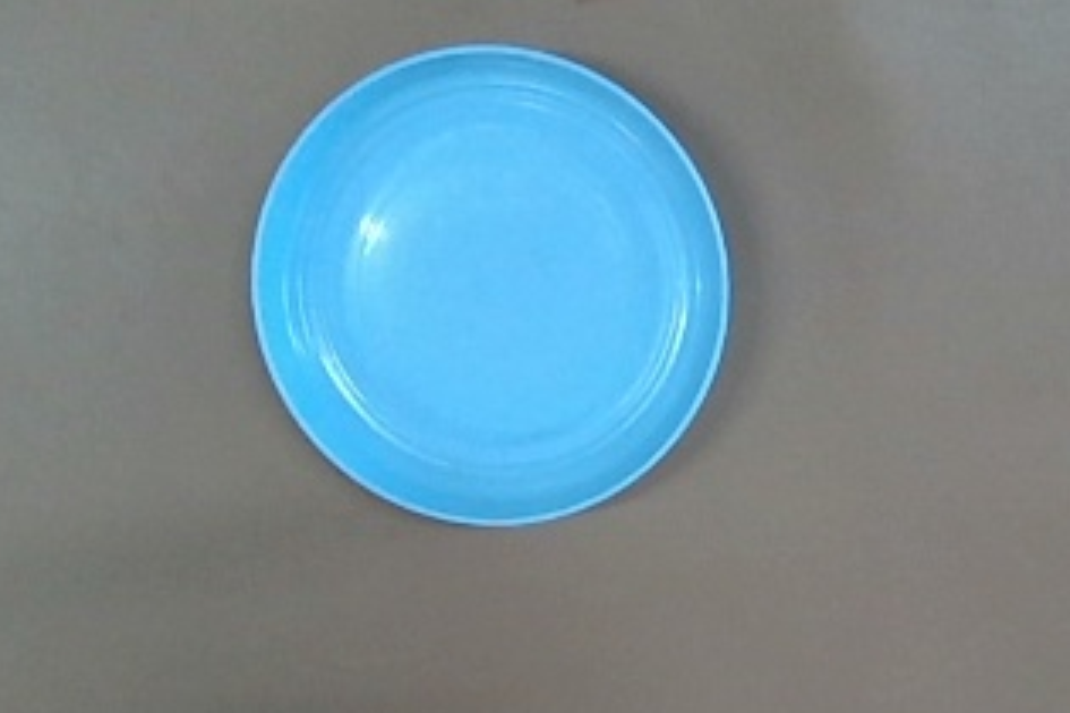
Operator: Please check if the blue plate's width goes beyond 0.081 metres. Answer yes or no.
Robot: Yes.
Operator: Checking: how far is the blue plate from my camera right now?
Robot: 0.562 metres.
